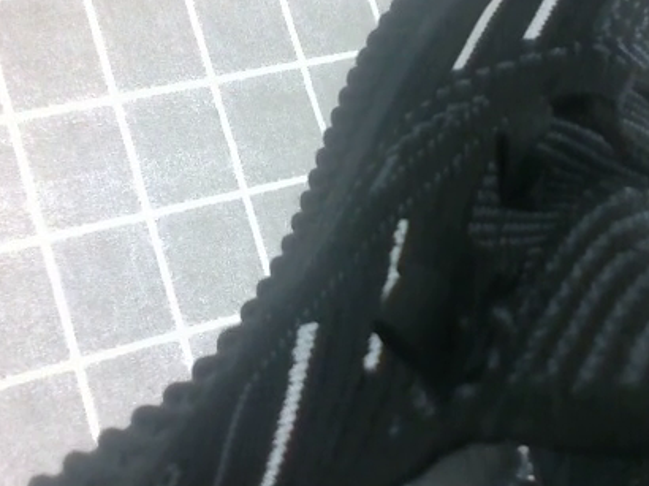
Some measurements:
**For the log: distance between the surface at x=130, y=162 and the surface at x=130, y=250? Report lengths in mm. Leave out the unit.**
35

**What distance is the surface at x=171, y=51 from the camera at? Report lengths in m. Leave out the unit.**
0.39

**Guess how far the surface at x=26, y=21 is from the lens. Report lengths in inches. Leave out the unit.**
15

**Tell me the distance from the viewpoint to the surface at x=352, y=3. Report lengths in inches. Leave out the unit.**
16

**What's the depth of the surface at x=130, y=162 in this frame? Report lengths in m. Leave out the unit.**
0.38

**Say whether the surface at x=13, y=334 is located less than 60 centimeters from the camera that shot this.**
yep

